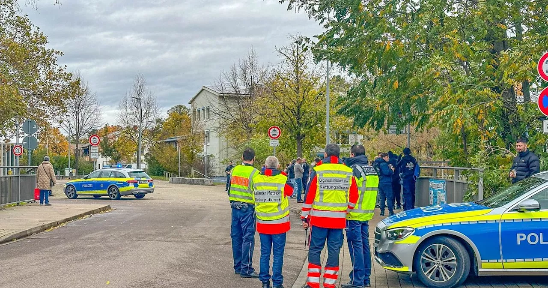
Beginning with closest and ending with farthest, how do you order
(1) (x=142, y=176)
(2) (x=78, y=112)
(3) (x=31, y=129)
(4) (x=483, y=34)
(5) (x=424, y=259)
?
(5) (x=424, y=259)
(4) (x=483, y=34)
(3) (x=31, y=129)
(1) (x=142, y=176)
(2) (x=78, y=112)

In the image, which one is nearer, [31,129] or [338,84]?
[31,129]

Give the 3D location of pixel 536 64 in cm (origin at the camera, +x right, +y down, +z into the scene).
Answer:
(527, -159, 1191)

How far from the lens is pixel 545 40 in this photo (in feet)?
40.4

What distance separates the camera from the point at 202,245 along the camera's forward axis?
11.1 m

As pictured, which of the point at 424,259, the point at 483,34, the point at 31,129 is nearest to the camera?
the point at 424,259

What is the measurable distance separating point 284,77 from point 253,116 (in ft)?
44.1

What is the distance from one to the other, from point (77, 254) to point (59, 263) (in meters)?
0.87

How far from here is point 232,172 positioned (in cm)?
843

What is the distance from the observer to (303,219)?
283 inches

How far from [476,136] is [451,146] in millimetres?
3122

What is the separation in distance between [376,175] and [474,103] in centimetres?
599

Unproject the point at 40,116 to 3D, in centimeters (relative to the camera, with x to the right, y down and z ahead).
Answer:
(-1076, -125, 2733)

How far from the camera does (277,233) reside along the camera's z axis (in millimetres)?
7547

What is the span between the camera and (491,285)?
7555 millimetres

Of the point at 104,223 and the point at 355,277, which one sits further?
the point at 104,223

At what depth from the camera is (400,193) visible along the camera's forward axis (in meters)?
17.6

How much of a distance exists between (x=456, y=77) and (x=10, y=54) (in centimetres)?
1678

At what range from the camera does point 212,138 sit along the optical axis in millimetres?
62688

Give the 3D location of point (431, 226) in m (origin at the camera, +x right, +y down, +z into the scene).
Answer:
(1.99, 1.04, 7.50)

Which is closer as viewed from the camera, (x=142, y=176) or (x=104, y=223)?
(x=104, y=223)

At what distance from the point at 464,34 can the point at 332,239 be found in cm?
913

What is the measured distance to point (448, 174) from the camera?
16125 millimetres
